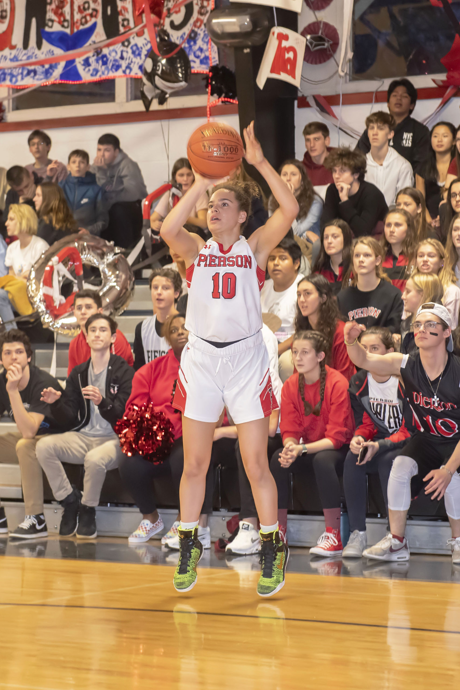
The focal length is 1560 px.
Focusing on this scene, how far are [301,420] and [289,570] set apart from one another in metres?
1.55

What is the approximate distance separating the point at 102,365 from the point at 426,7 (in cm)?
648

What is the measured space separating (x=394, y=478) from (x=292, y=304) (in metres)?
2.90

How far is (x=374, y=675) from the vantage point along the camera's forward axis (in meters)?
4.57

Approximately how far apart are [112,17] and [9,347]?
665 cm

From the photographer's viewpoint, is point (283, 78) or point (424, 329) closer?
point (424, 329)

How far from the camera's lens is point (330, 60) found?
15656 millimetres

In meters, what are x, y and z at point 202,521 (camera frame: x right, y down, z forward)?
(-0.16, 1.02, 9.03)

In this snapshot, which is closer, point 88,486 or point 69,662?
point 69,662

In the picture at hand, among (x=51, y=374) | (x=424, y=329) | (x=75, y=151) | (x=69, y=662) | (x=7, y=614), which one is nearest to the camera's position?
(x=69, y=662)

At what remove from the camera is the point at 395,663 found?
4.77m

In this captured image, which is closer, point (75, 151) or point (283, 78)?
point (283, 78)

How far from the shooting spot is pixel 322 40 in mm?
15601

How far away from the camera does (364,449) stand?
8367 millimetres

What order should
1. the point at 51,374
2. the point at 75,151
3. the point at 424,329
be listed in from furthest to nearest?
the point at 75,151 → the point at 51,374 → the point at 424,329

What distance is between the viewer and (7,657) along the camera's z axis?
486 cm

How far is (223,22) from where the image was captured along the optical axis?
12453mm

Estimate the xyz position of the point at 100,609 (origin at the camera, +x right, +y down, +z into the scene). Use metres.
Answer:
(-0.51, 1.03, 6.07)

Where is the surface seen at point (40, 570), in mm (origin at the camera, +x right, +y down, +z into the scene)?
(-920, 1097, 7586)

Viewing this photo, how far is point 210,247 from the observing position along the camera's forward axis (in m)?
6.64

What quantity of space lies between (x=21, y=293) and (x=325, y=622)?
866 centimetres

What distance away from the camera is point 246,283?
646 centimetres

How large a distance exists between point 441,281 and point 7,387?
2.80 metres
